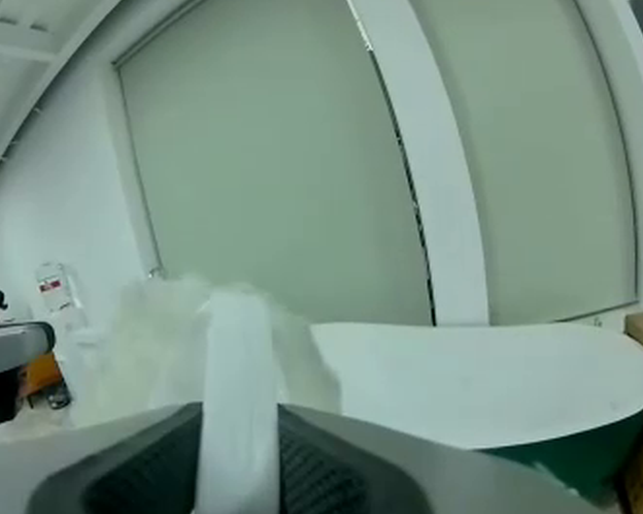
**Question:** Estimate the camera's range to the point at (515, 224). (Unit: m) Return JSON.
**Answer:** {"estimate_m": 1.17}

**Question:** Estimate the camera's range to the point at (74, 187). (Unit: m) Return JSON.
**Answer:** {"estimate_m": 1.58}

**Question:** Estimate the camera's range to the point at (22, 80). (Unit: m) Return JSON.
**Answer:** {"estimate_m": 1.30}

